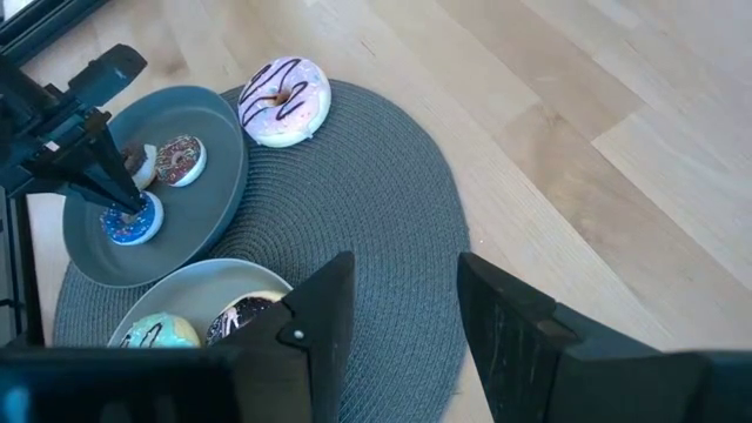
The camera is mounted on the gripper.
Would the gripper need to travel left to come in line with the pink-iced donut at (286, 95), which stays still?
A) No
B) Yes
B)
From the camera's view, to reach the blue mini donut at (132, 229), which way must the pink-iced donut at (286, 95) travel horizontally?
A) right
B) left
B)
Starting from the pink-iced donut at (286, 95), which way in the image do you go to reach the blue mini donut at (132, 229): up or down?
A) up
B) down
B)
Say the robot moves its gripper 15 centimetres forward in the direction it's pointing. Would the fingertips end up past where they'd be level with the pink-iced donut at (286, 95)?
A) No
B) Yes
A)
